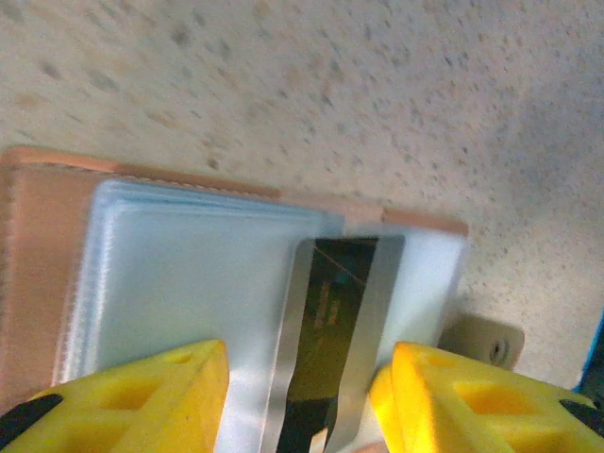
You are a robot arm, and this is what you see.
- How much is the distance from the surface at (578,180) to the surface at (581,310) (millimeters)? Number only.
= 156
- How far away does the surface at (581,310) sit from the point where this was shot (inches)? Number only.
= 13.2
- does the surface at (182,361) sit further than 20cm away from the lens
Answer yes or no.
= no
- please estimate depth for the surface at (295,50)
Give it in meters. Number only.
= 0.093
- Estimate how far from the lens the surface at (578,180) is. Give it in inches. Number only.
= 9.7
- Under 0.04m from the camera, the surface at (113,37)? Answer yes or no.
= no
